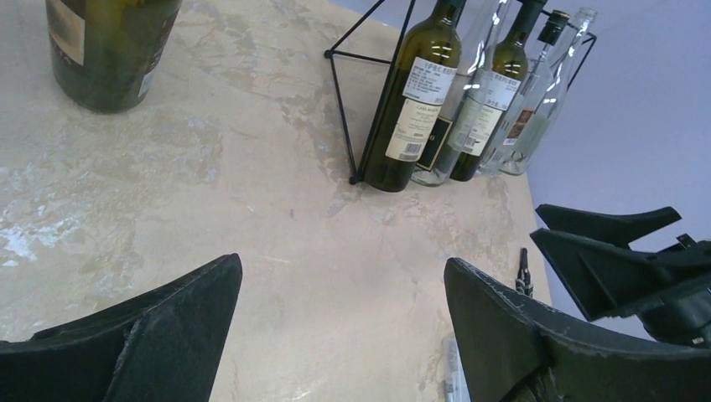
Input: To center the gripper on the rack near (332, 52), go left or right? Answer in JSON.
Output: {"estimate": "left"}
Input: how far away is the rack from the camera in this shot
Use cm. Answer in JSON.
Output: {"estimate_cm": 52.2}
